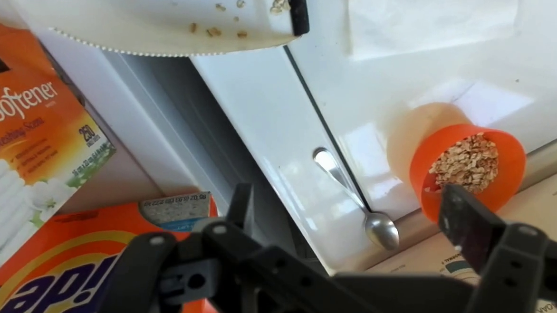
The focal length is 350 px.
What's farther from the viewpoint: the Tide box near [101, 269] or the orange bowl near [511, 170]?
the orange bowl
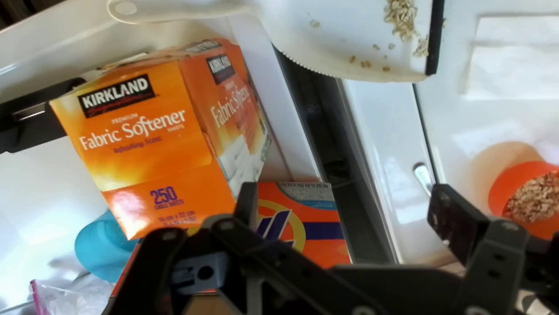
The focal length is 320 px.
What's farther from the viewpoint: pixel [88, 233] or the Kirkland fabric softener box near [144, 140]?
pixel [88, 233]
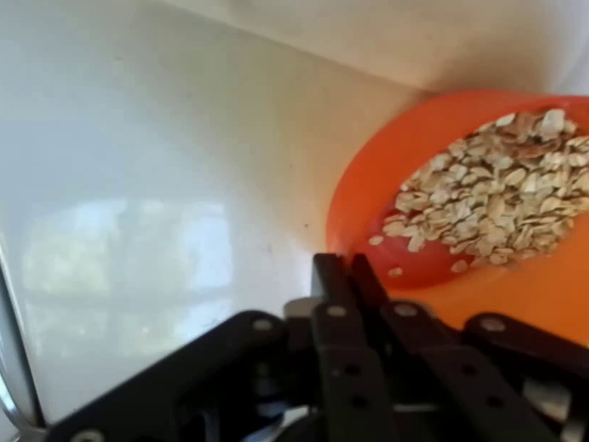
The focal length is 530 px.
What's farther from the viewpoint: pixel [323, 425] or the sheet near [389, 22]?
the sheet near [389, 22]
